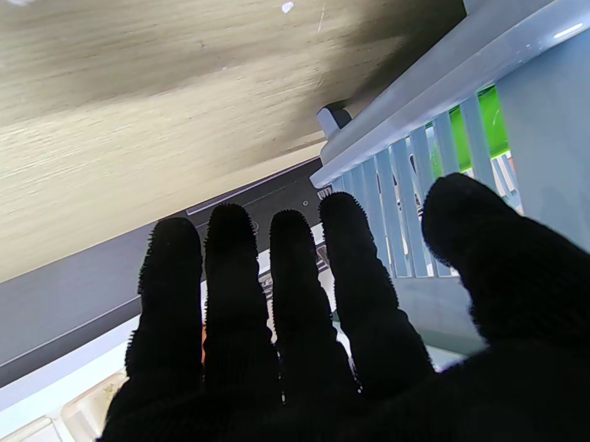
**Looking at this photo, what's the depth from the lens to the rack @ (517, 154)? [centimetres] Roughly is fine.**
Around 15 centimetres.

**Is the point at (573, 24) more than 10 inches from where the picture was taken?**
no

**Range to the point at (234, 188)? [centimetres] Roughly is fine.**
51 centimetres.

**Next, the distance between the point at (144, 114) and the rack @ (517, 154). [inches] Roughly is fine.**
~8 inches

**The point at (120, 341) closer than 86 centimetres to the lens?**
yes

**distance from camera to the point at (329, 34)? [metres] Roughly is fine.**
It's roughly 0.20 metres from the lens.

